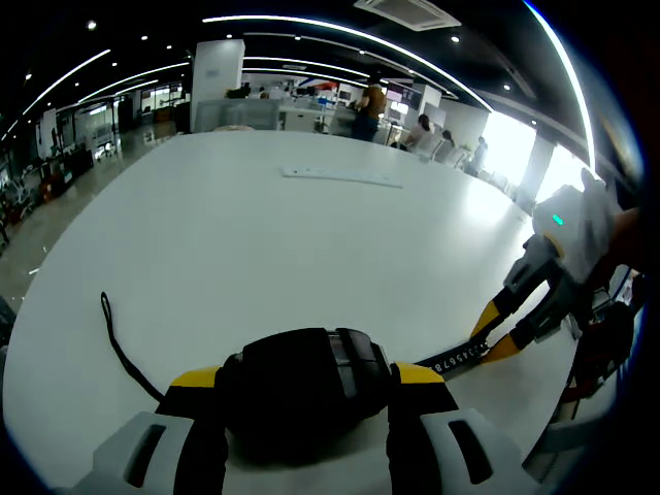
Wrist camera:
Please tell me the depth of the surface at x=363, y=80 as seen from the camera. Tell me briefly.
I'd estimate 4485 millimetres.

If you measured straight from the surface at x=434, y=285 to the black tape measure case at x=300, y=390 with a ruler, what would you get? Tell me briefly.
Around 234 millimetres.

